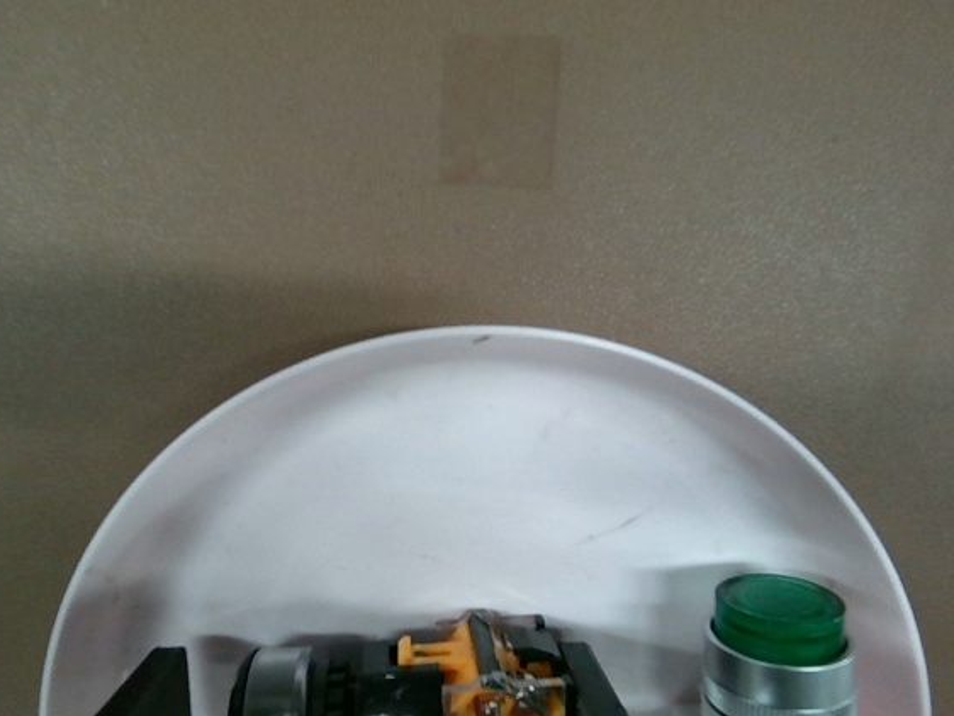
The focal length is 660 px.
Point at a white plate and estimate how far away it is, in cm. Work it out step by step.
Pixel: (401, 482)
Endpoints: (77, 570), (893, 570)
Span in the image = 893 - 77 = 816 px
True span: about 16.2 cm
Depth = focal length * true span / span in the image = 660 * 16.2 / 816 = 13.1 cm
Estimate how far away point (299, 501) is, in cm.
14.5
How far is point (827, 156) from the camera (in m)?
0.135
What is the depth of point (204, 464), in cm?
13.6
